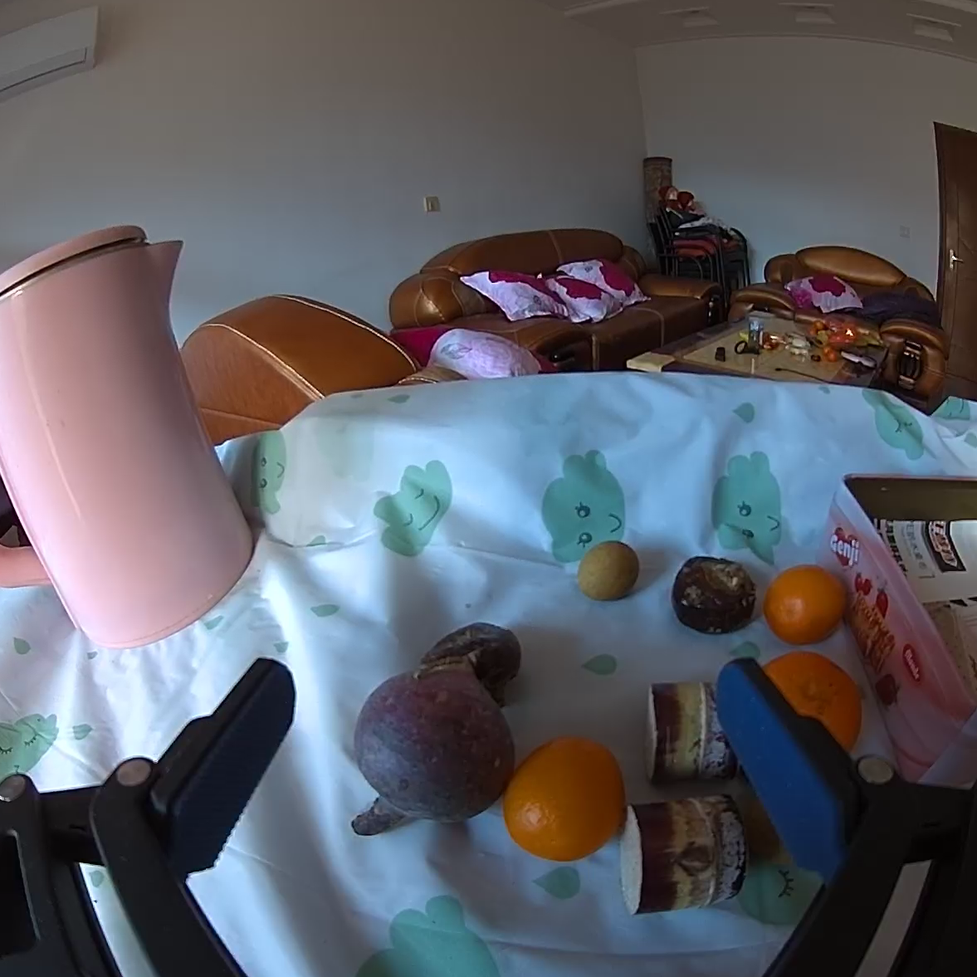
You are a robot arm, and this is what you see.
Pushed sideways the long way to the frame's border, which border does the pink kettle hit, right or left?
right
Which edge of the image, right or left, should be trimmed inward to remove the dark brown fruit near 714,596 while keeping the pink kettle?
right
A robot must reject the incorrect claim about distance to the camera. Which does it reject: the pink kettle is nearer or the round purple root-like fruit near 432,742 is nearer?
the pink kettle is nearer
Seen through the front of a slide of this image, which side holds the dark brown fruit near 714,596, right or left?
right
